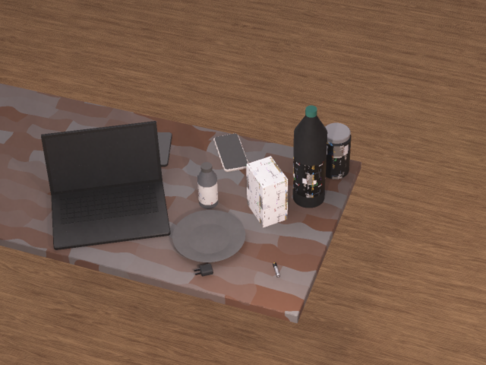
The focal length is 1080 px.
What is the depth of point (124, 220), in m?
2.901
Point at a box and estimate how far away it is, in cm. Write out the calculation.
Location: (266, 192)
Opposite edges: (266, 157), (268, 225)
Apparent span = √((268 − 266)² + (225 − 157)²) = 68 px
Physical span ≈ 18.1 cm
Depth = focal length × physical span ÷ apparent span = 1080 × 18.1 ÷ 68 = 287.5 cm
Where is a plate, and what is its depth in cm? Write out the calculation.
Location: (209, 236)
Opposite edges: (172, 236), (244, 236)
Apparent span = 244 − 172 = 72 px
Physical span ≈ 19.1 cm
Depth = focal length × physical span ÷ apparent span = 1080 × 19.1 ÷ 72 = 286.5 cm
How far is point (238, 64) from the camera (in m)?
4.863
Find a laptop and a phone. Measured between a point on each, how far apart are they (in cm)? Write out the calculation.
Laptop: at (105, 185), depth ≈ 298.8 cm
Phone: at (231, 152), depth ≈ 309.9 cm
Difference across the image ≈ 35.9 cm
Depth difference = 309.9 − 298.8 = 11.1 cm
Distance = √(difference across the image² + depth difference²) = √(35.9² + 11.1²) = 37.6 cm
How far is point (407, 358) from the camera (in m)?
3.634
